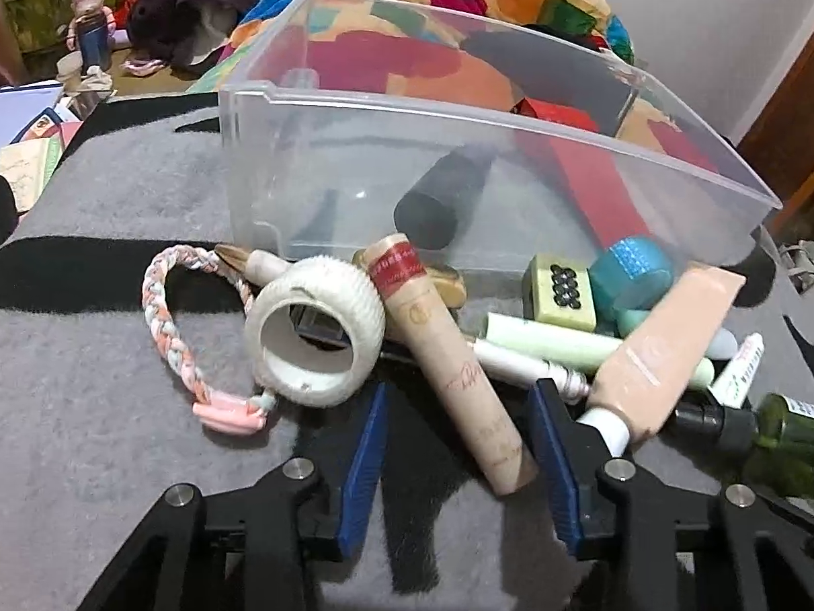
[request] What's the grasp width for the tan tube at (451, 367), in mm? Tell me briefly.
[reply] Somewhere near 15 millimetres.
[request] what is distance between the tan tube at (451, 367) and the white tape roll at (301, 373)
Give it in mm. Tell me briefly.
[reply] Close to 42 millimetres.
[request] Depth estimate for the tan tube at (451, 367), please. Give it in mm. Tell me briefly.
[reply] Close to 113 millimetres.
[request] I'm curious how long the tan tube at (451, 367) is. Give it in mm. Tell me briefly.
[reply] 83 millimetres.
